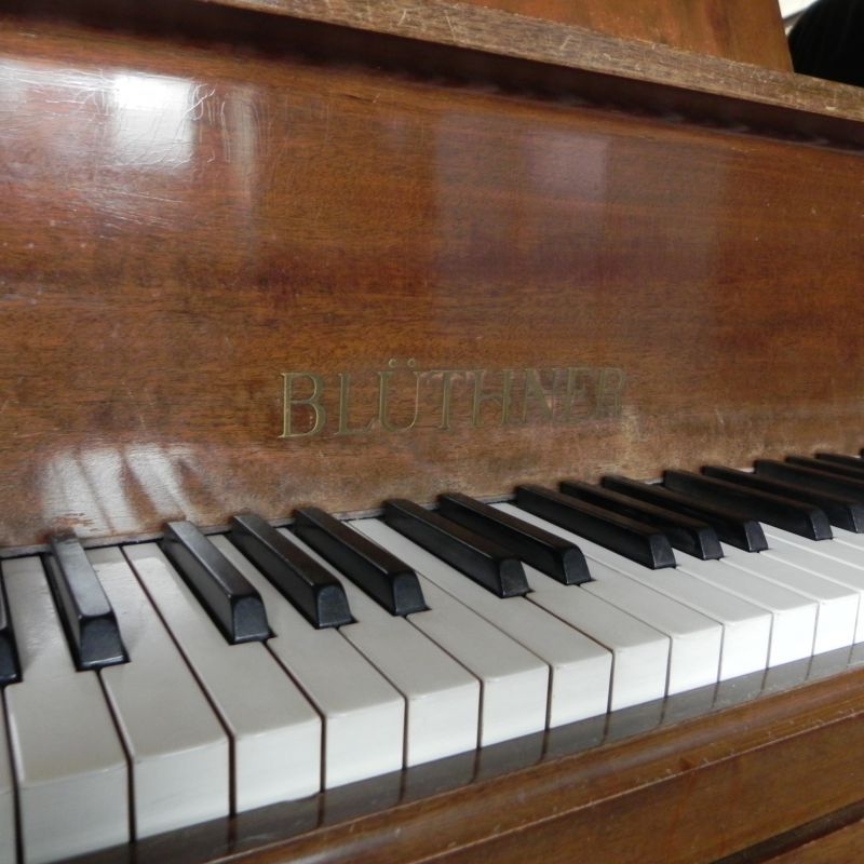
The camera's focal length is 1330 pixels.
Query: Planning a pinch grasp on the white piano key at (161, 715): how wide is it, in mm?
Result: around 27 mm
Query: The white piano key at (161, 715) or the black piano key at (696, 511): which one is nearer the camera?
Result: the white piano key
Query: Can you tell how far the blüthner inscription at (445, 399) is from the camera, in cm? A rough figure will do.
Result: around 56 cm
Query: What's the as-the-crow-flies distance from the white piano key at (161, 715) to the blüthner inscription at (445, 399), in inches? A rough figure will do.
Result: around 8 in
